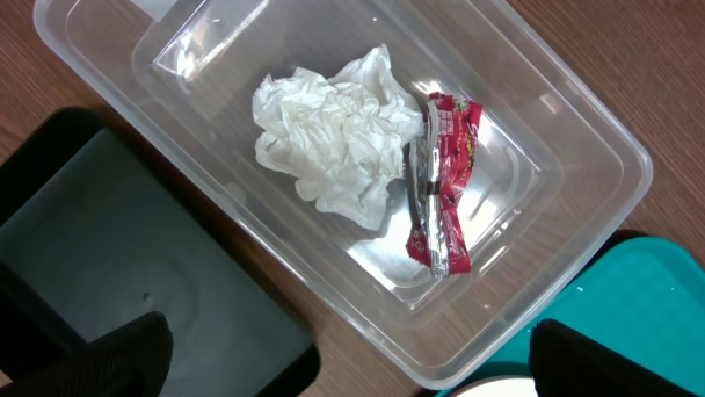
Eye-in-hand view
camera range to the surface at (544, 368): 89 millimetres.
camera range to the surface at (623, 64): 310 millimetres.
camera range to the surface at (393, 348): 221 millimetres.
